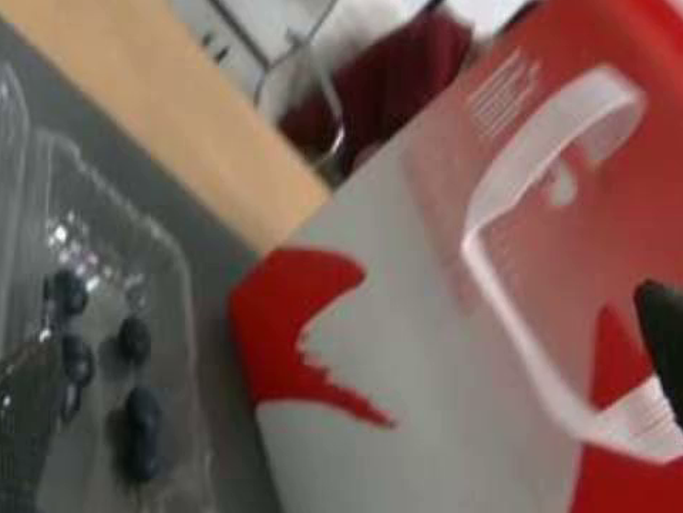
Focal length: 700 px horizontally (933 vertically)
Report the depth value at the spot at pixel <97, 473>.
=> The spot at pixel <97, 473> has a depth from the camera of 28.2 centimetres.
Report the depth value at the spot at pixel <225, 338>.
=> The spot at pixel <225, 338> has a depth from the camera of 44.5 centimetres.
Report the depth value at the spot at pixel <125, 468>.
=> The spot at pixel <125, 468> has a depth from the camera of 29.9 centimetres.
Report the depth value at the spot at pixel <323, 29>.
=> The spot at pixel <323, 29> has a depth from the camera of 195.1 centimetres.
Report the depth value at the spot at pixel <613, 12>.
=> The spot at pixel <613, 12> has a depth from the camera of 37.2 centimetres.
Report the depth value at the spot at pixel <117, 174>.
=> The spot at pixel <117, 174> has a depth from the camera of 42.1 centimetres.
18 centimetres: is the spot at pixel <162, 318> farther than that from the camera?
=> yes
